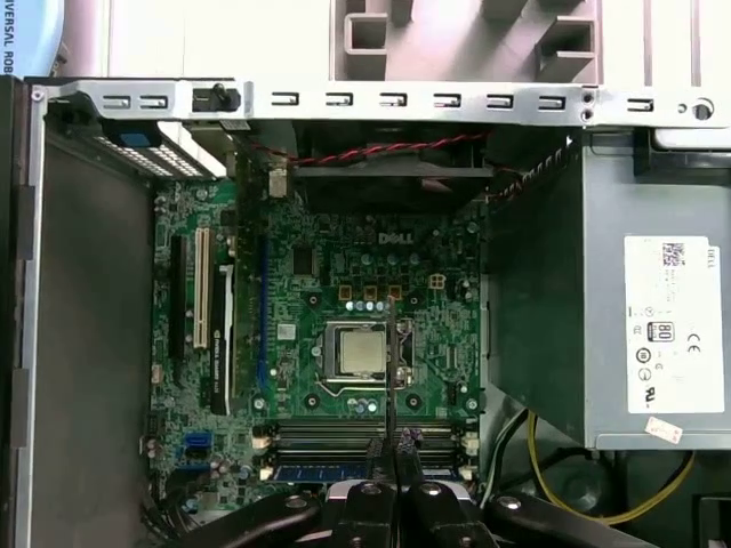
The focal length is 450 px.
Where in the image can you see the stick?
[391, 365]

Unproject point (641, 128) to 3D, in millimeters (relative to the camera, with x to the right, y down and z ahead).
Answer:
(119, -65, 192)

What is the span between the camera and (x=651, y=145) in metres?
0.191

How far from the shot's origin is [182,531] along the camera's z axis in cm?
27.0

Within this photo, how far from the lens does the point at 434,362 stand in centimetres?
33.9

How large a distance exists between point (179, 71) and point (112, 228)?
0.499ft

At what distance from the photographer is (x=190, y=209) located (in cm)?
33.9

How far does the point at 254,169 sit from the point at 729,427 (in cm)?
29.2

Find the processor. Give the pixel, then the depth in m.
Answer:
(356,351), 0.332 m

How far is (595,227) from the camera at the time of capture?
0.200 meters

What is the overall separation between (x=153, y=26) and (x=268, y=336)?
263 millimetres

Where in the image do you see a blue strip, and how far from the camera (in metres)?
[326, 470], 0.325 metres

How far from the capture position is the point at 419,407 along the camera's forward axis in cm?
33.7

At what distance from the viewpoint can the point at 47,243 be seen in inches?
8.59

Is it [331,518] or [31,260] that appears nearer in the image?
[331,518]

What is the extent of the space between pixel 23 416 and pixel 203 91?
0.153 meters

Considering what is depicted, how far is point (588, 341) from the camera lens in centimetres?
19.9

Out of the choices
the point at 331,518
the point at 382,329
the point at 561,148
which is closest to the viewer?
the point at 331,518

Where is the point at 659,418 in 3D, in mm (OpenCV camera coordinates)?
(130, 61, 197)

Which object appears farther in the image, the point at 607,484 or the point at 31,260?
the point at 607,484
